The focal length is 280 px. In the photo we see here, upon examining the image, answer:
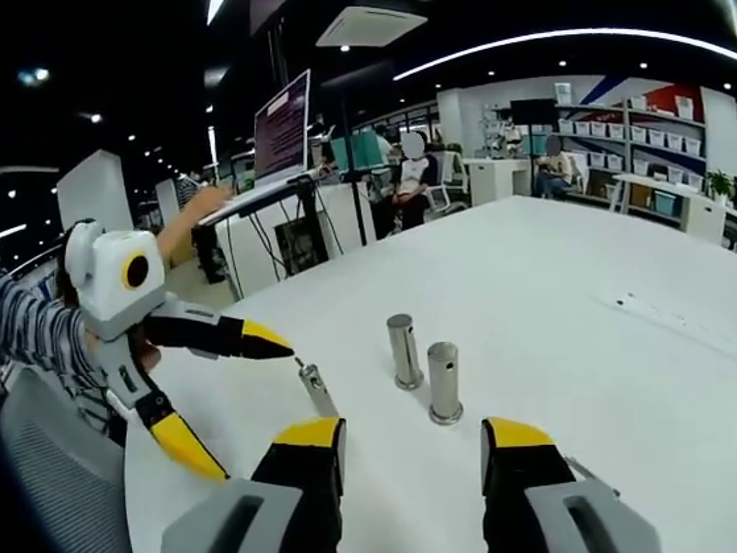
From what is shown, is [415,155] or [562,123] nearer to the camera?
[415,155]

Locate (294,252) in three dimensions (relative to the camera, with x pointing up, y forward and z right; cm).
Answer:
(22.3, 250.6, -67.9)

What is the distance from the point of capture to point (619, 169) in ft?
9.59

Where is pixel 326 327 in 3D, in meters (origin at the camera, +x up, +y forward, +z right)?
(-0.062, 0.338, -0.052)

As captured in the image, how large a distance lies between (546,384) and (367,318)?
0.710 ft

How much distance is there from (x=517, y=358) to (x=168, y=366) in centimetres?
44.9

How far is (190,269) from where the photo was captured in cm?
404.9

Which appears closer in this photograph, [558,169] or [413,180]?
[413,180]

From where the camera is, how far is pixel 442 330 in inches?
11.35

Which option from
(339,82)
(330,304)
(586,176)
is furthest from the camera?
(586,176)

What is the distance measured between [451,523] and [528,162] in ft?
13.96

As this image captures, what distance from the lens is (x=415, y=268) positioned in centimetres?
45.0

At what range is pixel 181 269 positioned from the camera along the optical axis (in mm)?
4200

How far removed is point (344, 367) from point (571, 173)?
14.496 ft

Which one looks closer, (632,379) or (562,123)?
(632,379)

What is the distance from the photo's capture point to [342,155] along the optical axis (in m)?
1.77

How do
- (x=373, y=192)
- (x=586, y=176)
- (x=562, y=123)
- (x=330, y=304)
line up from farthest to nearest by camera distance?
(x=562, y=123) → (x=586, y=176) → (x=373, y=192) → (x=330, y=304)

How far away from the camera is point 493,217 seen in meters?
0.67

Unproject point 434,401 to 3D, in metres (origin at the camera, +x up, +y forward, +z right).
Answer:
(-0.090, 0.183, 0.046)

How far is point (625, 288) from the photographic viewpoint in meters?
0.27

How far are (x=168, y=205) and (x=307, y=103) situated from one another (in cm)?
520.8

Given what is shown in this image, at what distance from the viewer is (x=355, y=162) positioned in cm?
172.5

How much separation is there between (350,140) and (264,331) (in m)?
1.67
